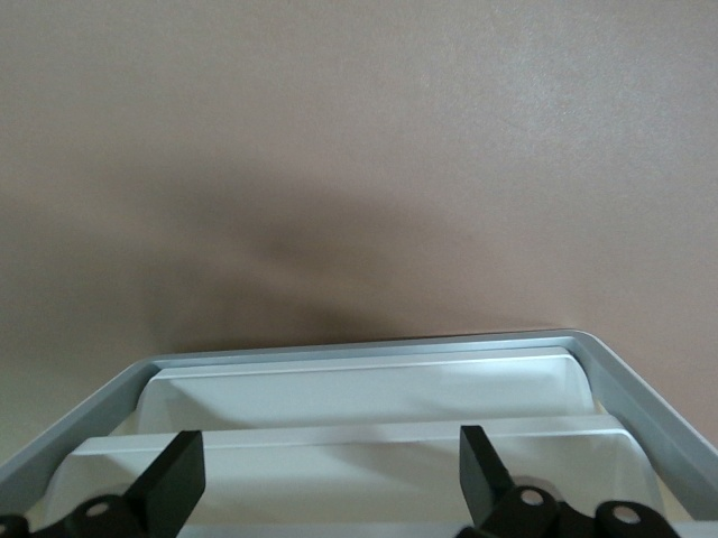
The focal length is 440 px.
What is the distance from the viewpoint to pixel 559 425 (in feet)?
0.583

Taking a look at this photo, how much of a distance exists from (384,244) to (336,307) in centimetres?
5.0

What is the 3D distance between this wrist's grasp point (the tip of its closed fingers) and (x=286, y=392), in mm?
101

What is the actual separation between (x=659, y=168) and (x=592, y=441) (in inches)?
5.80

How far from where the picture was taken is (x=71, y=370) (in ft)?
1.013

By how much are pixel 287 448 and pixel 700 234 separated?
0.786 ft

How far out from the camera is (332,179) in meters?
0.248

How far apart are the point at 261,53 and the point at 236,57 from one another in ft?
0.048

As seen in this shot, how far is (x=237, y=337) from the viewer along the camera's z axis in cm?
28.5

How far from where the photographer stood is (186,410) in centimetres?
26.7

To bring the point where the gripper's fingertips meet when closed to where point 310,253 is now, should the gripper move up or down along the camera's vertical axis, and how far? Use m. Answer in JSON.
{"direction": "up", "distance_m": 0.074}

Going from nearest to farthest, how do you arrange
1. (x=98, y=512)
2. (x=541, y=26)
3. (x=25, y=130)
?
(x=98, y=512), (x=541, y=26), (x=25, y=130)

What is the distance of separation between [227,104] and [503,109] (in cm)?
15.1

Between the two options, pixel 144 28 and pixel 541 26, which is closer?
pixel 541 26

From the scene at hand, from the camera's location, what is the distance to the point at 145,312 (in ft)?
0.944

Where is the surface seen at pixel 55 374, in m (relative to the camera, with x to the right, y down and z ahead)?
(-0.222, 0.073, 0.312)

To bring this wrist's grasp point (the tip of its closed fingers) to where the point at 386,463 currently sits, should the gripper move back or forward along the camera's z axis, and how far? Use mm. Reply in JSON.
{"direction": "forward", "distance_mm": 19}

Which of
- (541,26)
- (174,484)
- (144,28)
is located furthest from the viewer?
(144,28)

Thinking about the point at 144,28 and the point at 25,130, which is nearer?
the point at 144,28

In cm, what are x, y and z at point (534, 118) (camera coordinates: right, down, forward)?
(9.0, -8.2, 22.6)

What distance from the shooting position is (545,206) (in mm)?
238

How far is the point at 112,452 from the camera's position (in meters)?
0.197

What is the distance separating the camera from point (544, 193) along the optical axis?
9.28 inches

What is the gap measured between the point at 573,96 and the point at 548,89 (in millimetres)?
14

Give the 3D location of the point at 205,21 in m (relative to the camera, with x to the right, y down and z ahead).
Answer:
(-0.084, -0.136, 0.232)

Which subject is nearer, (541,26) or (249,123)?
(541,26)

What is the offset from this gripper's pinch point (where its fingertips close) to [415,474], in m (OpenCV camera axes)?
(0.033, 0.023, 0.019)
